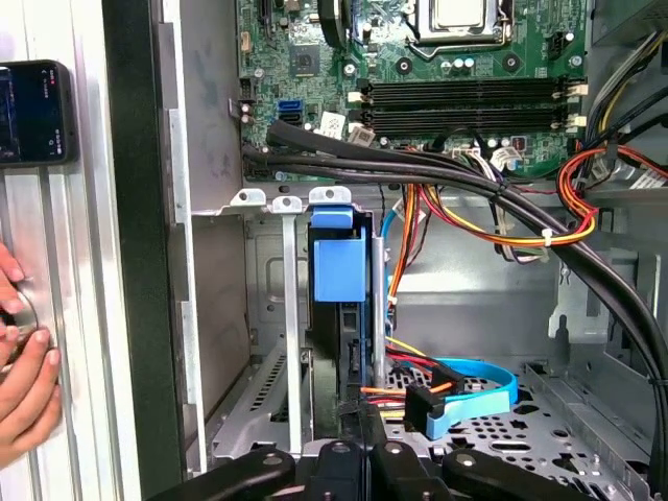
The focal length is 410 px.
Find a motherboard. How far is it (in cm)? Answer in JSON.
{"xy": [379, 73], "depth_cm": 29.8}
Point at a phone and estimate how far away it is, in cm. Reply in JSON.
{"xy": [38, 136], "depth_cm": 32.7}
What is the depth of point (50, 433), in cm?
36.9
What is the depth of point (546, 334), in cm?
32.8
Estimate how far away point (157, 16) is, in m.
0.155
